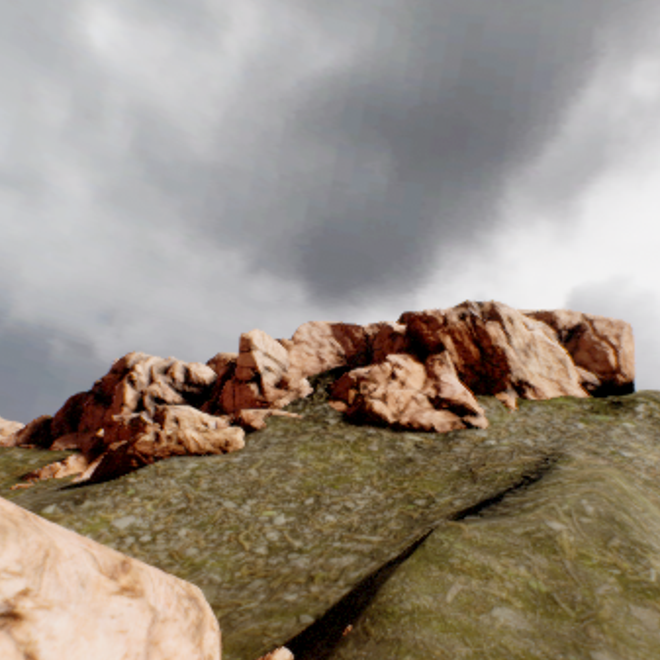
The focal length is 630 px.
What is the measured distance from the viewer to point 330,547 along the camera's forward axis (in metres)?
32.2

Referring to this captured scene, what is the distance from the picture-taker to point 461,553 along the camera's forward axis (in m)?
20.3

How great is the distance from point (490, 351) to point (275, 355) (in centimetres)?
2229

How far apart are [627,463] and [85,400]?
56.3m

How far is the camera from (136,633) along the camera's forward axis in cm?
1393

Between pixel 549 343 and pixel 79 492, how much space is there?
47.5m

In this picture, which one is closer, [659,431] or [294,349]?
[659,431]

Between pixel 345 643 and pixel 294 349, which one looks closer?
pixel 345 643

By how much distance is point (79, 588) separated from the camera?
42.8 ft

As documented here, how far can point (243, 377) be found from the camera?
6384 centimetres

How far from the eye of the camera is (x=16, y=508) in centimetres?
1361

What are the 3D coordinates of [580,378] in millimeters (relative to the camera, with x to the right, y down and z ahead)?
(26519, 5497, 64401)

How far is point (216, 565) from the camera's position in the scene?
102 ft

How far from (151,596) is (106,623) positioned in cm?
199

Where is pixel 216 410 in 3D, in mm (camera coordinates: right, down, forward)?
(-11600, 8746, 65042)

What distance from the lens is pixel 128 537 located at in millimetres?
34194

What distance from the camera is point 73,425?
69661mm

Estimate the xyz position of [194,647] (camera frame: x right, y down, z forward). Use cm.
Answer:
(-352, 837, 1575)

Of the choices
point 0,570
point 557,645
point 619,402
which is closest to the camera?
point 0,570

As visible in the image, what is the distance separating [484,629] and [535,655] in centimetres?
149

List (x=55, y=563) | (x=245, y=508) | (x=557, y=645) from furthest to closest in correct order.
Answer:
(x=245, y=508) > (x=557, y=645) > (x=55, y=563)

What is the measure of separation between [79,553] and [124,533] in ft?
74.4

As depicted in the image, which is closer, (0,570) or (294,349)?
(0,570)
